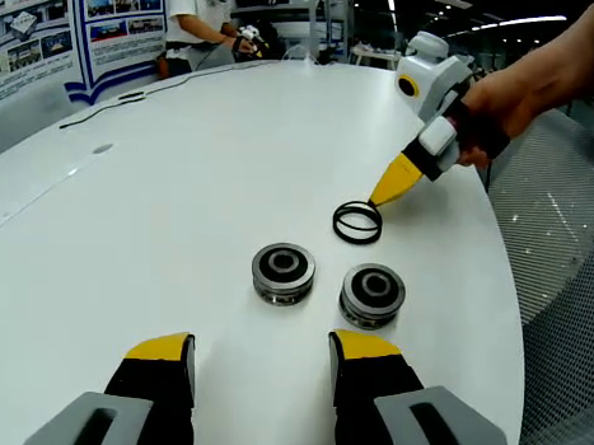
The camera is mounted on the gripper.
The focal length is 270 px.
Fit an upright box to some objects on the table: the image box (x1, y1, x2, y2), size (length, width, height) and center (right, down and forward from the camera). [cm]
metal bearing wheel: [252, 243, 315, 306], [3.9, 3.6, 2.2], [-0.8, 3.6, 17.7] cm

